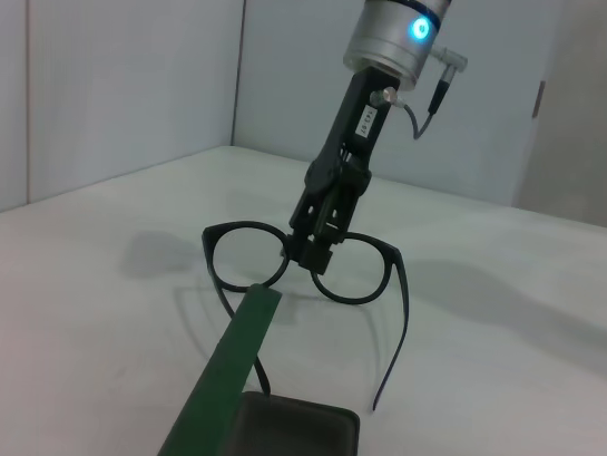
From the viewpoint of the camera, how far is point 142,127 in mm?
746

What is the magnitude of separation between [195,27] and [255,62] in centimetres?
13.4

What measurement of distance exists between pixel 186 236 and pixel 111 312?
157 millimetres

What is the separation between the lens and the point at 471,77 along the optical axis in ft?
2.689

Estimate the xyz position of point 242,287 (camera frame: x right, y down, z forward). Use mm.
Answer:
(-46, 45, 512)

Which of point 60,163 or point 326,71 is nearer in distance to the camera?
point 60,163

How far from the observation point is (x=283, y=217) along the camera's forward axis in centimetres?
68.5

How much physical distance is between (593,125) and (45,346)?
1.760 meters

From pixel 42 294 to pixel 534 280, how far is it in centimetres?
41.0

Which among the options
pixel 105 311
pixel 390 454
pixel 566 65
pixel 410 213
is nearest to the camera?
pixel 390 454

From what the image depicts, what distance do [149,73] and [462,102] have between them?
37.2 cm

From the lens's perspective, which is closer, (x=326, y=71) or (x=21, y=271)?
(x=21, y=271)

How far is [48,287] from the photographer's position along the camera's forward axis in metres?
0.474

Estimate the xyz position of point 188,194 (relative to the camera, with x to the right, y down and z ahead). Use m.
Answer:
(-0.121, -0.035, 0.713)

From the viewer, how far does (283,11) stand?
34.43 inches

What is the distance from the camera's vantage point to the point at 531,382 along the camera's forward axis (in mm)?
437

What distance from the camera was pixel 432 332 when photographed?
48.5 centimetres

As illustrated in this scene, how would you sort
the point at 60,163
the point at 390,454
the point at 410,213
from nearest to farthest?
1. the point at 390,454
2. the point at 60,163
3. the point at 410,213

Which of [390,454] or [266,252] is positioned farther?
[266,252]

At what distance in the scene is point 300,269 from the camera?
564 millimetres

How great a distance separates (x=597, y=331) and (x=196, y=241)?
333 millimetres

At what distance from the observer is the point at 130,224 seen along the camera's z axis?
0.609 metres

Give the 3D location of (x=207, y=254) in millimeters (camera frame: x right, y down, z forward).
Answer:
(-68, 19, 482)
